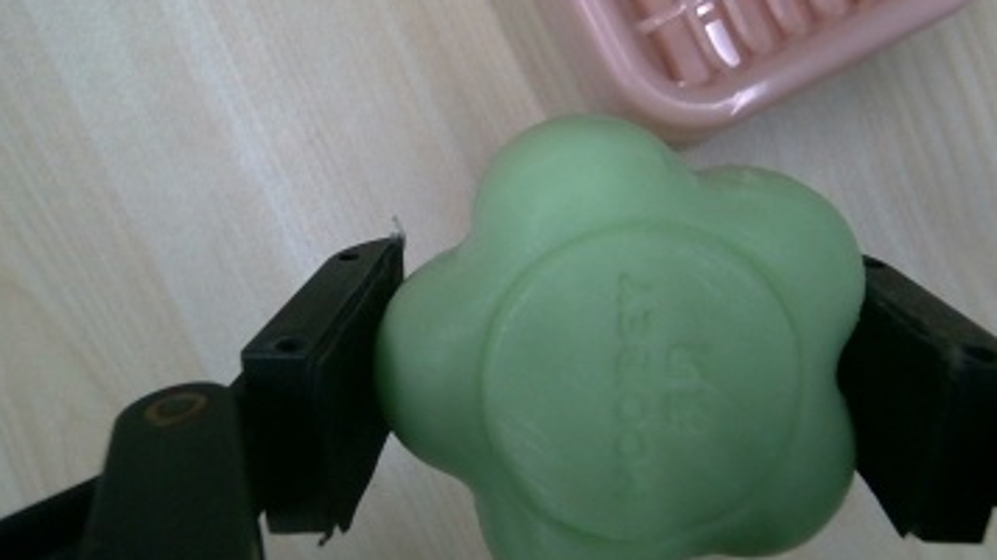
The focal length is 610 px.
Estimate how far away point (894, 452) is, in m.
0.072
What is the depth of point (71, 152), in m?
0.150
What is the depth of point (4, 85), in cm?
14.8
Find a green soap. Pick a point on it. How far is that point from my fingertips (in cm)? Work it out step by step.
Where the fingertips would meet: at (587, 267), depth ≈ 11.2 cm
Green soap: at (611, 340), depth ≈ 6.5 cm
Forward = object depth − fingertip depth = 6.5 − 11.2 = -4.7 cm
Right of the fingertips ≈ -0.1 cm
Down from the fingertips ≈ 0.5 cm
Total distance = √(forward² + right² + down²) = √((-4.7)² + (-0.1)² + 0.5²) = 4.7 cm
